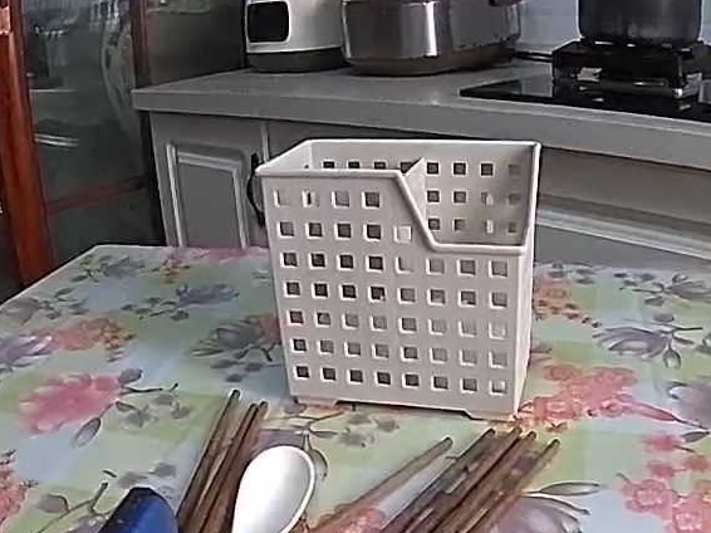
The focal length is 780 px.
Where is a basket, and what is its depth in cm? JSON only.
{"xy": [398, 243], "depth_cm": 41.6}
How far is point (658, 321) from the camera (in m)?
0.576
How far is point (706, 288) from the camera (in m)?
0.634
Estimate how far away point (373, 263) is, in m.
0.426
